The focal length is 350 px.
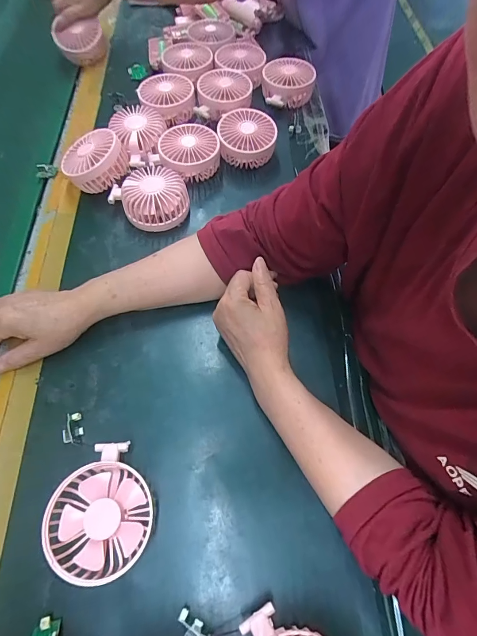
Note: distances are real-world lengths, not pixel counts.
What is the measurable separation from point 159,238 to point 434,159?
340 millimetres

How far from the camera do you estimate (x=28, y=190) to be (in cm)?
114.4

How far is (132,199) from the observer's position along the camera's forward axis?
453mm

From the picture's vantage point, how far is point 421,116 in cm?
22.8

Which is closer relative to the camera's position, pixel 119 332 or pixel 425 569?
pixel 425 569

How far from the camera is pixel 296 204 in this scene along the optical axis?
1.134 feet

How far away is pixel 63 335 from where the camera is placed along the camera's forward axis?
0.37m

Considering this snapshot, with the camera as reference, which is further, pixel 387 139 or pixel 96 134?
pixel 96 134

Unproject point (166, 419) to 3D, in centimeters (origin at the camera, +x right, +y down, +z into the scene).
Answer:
(-7.6, 10.7, 37.0)

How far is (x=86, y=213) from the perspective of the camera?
1.604ft

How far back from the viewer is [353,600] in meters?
0.30

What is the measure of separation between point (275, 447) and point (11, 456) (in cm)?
26.5

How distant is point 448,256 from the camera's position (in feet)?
0.76

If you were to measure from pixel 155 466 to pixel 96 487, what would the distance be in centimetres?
5.4

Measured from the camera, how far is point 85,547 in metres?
0.30

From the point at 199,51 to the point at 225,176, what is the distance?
0.25 m

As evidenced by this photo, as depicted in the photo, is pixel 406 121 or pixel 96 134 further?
pixel 96 134

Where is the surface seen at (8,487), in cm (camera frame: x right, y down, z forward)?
(-21.8, 16.1, 33.2)

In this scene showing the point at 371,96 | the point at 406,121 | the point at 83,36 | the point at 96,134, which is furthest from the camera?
the point at 371,96

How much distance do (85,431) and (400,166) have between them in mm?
367

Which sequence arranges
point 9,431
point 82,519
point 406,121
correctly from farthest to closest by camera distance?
point 9,431 > point 82,519 > point 406,121

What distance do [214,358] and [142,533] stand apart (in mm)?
181

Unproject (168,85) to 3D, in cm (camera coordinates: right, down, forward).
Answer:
(-11.0, -36.6, 55.0)
